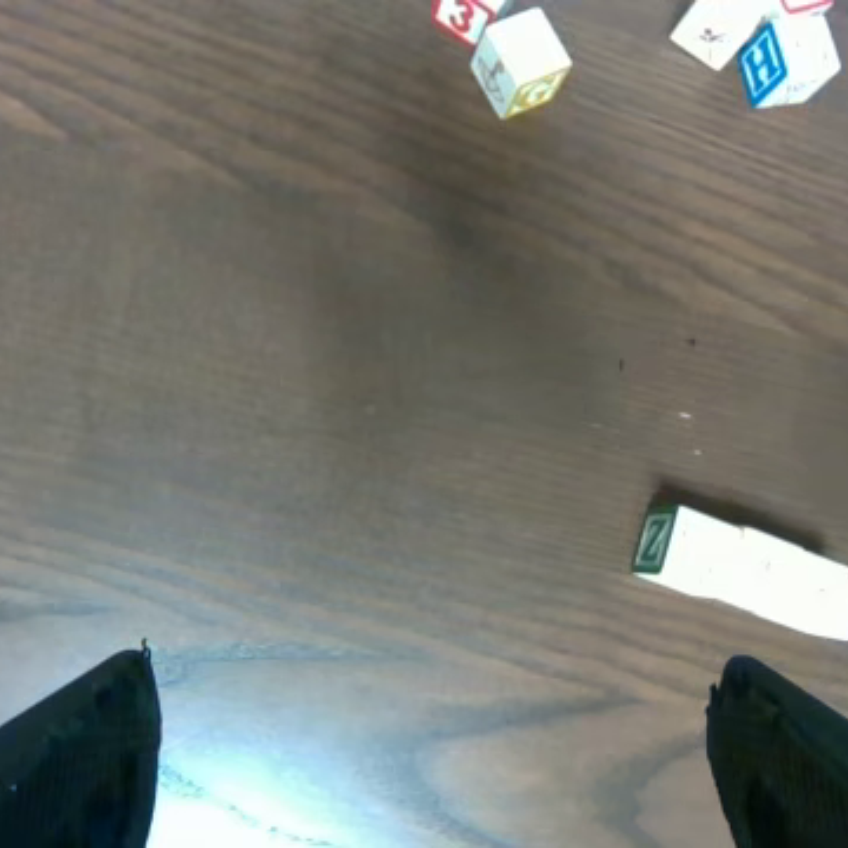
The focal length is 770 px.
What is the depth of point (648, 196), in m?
0.36
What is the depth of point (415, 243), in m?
0.34
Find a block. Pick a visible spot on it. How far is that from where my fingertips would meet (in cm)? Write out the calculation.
Where the fingertips would meet: at (429, 696), depth ≈ 9.5 cm
Block: at (521, 62), depth ≈ 32.9 cm
Forward = object depth − fingertip depth = 32.9 − 9.5 = 23.4 cm
Right of the fingertips ≈ 3.7 cm
Down from the fingertips ≈ -19.0 cm
Distance = √(forward² + right² + down²) = √(23.4² + 3.7² + (-19.0)²) = 30.4 cm
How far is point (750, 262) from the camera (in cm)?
37.0
